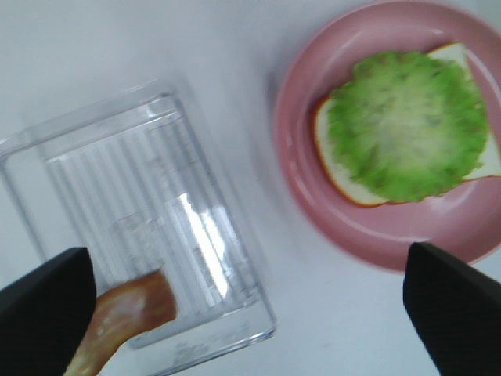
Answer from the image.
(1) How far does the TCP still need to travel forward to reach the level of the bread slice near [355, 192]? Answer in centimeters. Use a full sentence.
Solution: The bread slice near [355, 192] lies ahead of the gripper tips, along the gripper axis, by 16.8 centimeters.
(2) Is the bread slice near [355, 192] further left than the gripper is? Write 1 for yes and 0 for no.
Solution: 0
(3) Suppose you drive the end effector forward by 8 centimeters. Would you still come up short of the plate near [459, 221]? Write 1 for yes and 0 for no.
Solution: 1
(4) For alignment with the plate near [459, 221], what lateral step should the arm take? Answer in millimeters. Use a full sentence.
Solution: Laterally, the plate near [459, 221] lies away from the gripper tips by 173 millimeters to the right.
